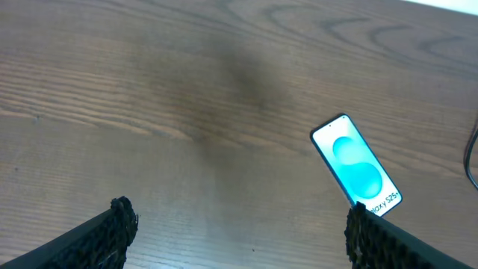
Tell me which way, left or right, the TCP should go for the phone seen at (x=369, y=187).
right
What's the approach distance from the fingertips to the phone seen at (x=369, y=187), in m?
0.221 m
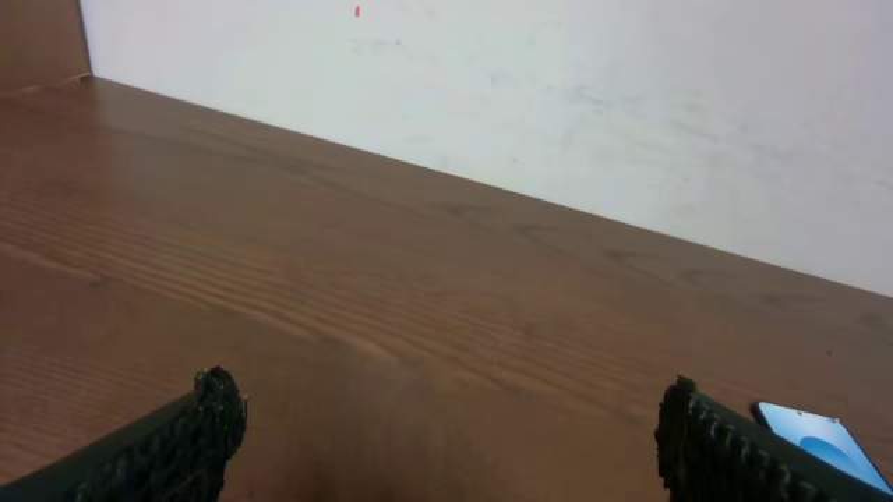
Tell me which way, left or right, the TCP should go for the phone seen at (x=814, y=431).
right
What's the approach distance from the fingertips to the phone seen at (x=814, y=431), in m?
0.183 m
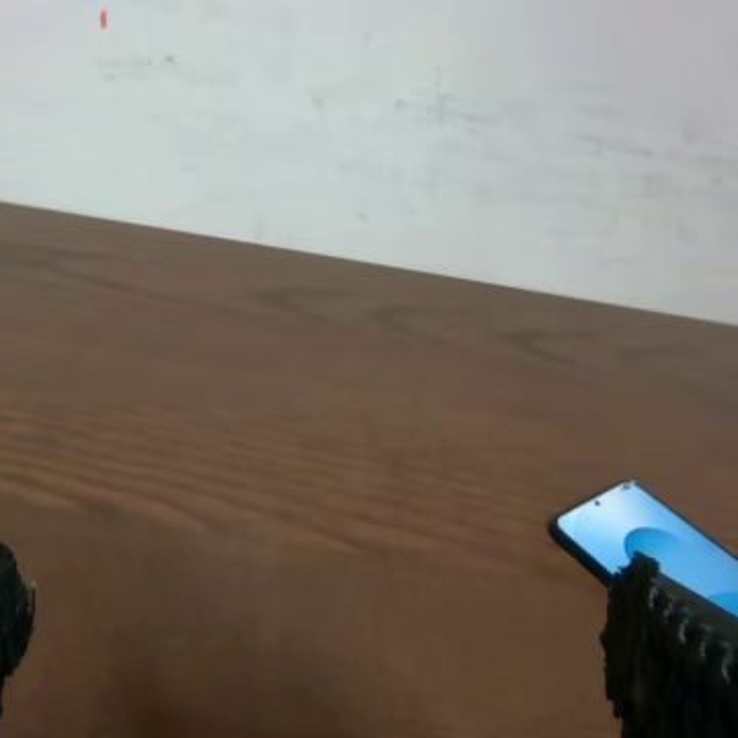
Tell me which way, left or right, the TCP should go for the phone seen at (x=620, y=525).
right
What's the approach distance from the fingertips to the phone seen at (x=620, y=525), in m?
0.213 m
